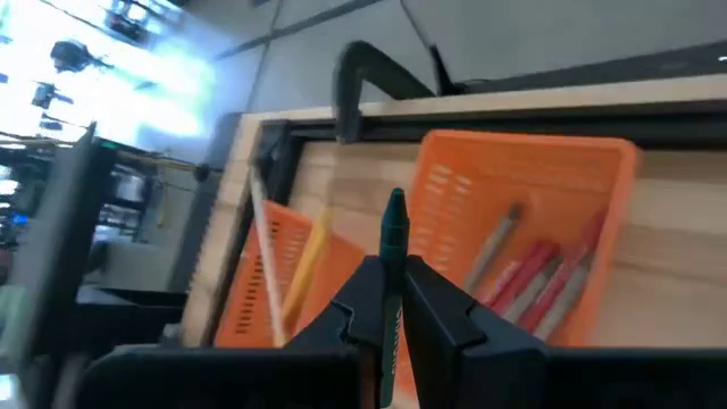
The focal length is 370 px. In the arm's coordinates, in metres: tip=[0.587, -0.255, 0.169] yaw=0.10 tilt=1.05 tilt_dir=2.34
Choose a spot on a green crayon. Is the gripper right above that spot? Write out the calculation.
Green crayon: at (392, 243)
Where the gripper would land: (575, 309)
Offset right in the picture ≈ 0.007 m (as if seen from straight overhead; perspective puts the point's pixel left of the landing spot)
Offset up in the picture ≈ 0.004 m
Picture right, in the arm's axes = (cos(yaw), sin(yaw)) = (cos(0.10), sin(0.10)) = (0.995, 0.100)
Picture up, in the arm's axes = (-sin(yaw), cos(yaw)) = (-0.100, 0.995)
Move = offset right × picture right + offset up × picture up = 0.007 × (0.995, 0.100) + 0.004 × (-0.100, 0.995) = (0.007, 0.005) m
Goal = tip + move = (0.587, -0.255) + (0.007, 0.005) = (0.594, -0.250) m
Length of the move = √(0.007² + 0.005²) = 0.009 m
Lined up (within 0.02 m)? 0.009 < 0.02, so yes
